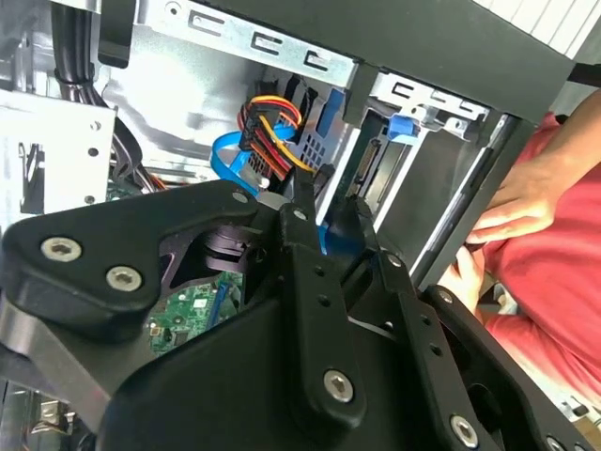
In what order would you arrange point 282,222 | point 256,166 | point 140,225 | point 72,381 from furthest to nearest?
point 256,166 > point 282,222 > point 140,225 > point 72,381

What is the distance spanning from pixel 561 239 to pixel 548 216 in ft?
0.985

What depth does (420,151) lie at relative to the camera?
0.282 meters

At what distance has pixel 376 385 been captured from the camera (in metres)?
0.075

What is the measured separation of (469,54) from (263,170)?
15.2 centimetres

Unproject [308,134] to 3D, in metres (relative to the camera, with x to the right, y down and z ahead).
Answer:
(0.006, -0.057, 0.240)

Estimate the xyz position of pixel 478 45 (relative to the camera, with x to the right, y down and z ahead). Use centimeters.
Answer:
(8.2, -8.1, 16.7)

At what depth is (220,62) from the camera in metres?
0.290

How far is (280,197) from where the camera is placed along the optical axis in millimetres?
135

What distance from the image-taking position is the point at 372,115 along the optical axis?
200mm

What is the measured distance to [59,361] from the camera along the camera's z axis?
61 mm

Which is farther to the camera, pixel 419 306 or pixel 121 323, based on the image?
pixel 419 306

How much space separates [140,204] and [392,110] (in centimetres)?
14.3

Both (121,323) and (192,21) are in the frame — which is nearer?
(121,323)

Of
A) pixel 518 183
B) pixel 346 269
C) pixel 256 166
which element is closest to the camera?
pixel 346 269

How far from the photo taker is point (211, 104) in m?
0.306

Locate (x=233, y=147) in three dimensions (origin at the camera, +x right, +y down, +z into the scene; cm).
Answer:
(-5.7, -6.6, 32.7)

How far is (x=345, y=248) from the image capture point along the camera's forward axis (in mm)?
144

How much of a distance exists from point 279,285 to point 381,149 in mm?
135

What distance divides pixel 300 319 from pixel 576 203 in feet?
2.638

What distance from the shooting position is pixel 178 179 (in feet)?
1.094

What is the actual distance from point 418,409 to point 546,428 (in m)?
0.033

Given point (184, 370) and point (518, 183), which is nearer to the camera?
point (184, 370)
